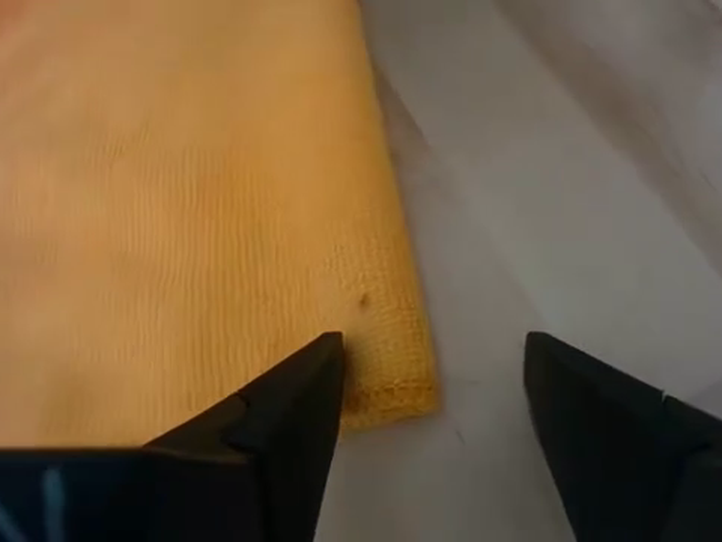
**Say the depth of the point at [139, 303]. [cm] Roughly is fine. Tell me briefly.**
Depth: 14 centimetres.

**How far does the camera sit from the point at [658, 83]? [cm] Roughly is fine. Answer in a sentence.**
That's 12 centimetres.

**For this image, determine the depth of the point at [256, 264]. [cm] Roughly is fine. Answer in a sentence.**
It's roughly 13 centimetres from the lens.

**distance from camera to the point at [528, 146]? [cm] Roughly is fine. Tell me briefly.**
About 12 centimetres from the camera.

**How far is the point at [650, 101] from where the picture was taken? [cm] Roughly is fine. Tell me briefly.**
Around 11 centimetres.

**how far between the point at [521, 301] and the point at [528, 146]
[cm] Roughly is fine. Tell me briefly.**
Estimated: 4 centimetres.

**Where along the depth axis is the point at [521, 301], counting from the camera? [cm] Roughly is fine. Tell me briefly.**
Somewhere near 11 centimetres.

